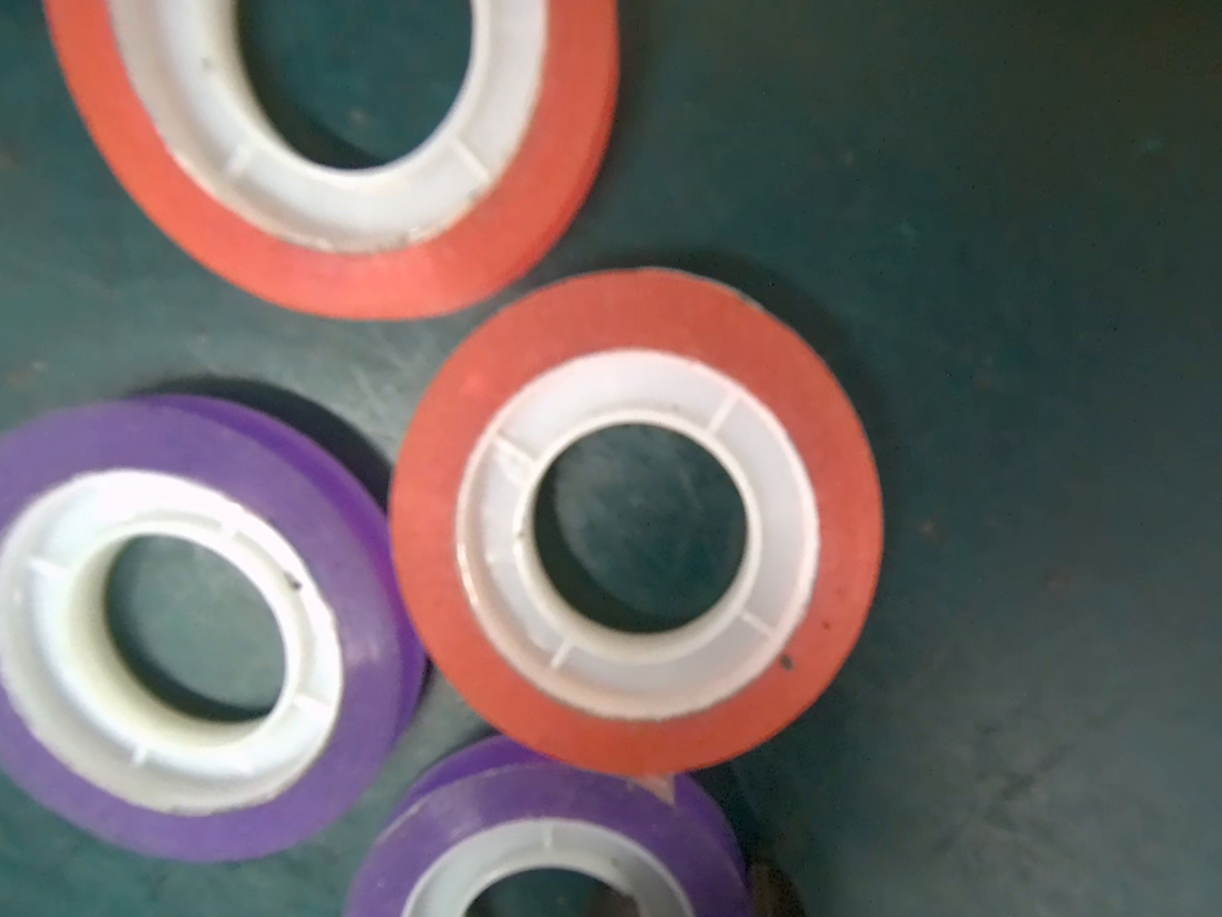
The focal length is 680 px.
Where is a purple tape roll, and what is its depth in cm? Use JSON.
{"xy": [181, 788], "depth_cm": 8.5}
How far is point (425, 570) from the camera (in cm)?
7.7
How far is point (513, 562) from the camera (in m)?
0.08
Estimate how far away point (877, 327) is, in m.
0.08
